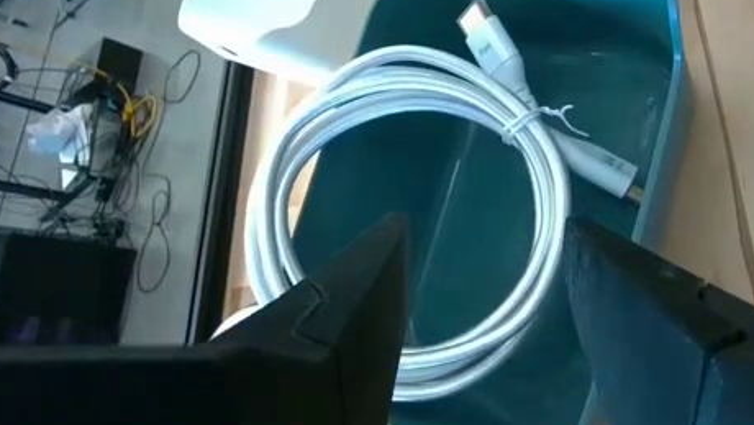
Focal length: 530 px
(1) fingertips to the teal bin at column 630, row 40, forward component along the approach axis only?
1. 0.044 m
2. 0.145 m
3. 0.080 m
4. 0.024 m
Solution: 2.
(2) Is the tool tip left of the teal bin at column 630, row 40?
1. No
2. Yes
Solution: 2.
